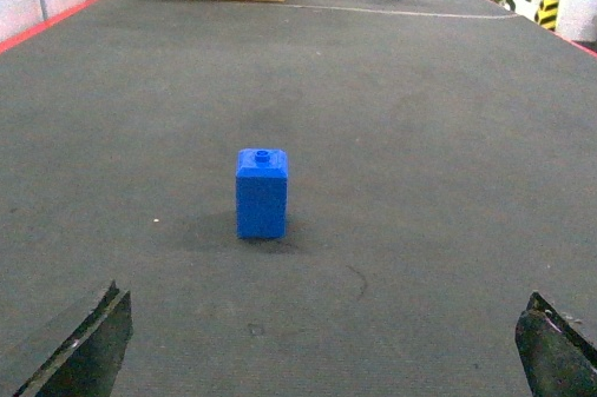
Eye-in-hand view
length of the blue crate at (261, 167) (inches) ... 3.3
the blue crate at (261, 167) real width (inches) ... 1.8
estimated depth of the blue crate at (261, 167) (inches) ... 16.6
